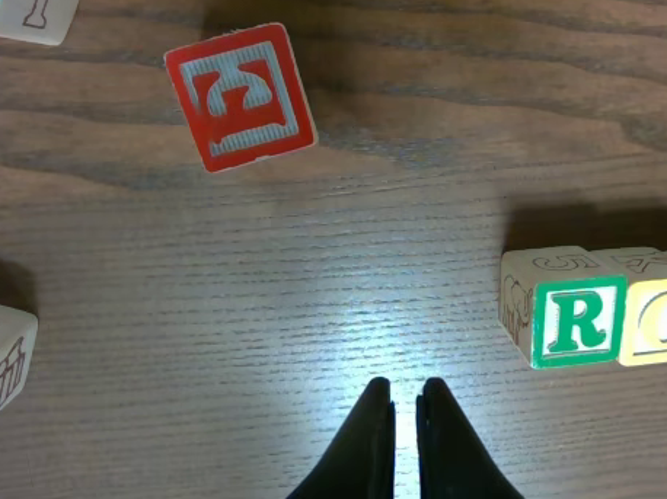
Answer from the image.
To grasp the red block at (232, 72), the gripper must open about 3 centimetres.
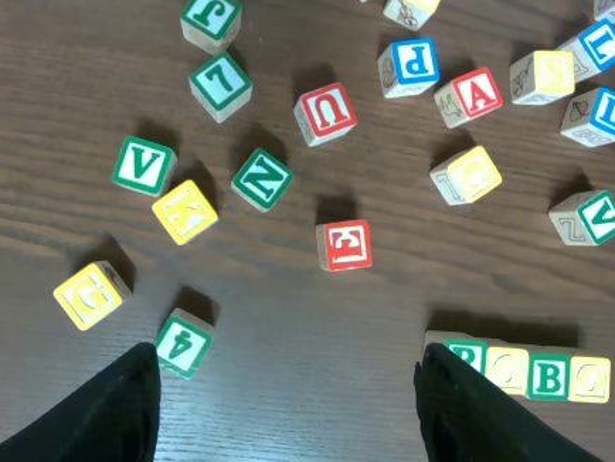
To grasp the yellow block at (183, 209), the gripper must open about 3 centimetres.
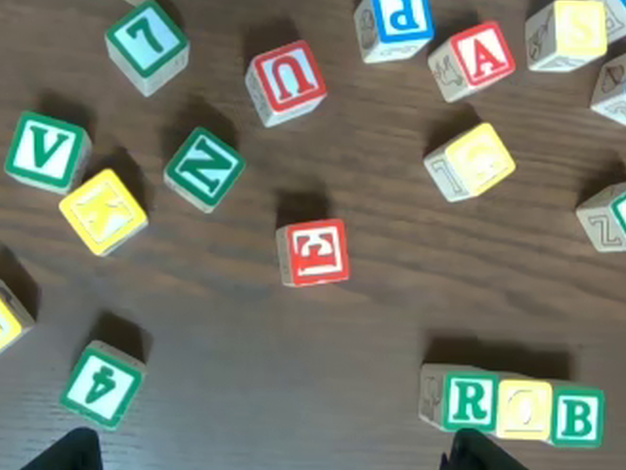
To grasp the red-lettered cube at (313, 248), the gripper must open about 3 centimetres.
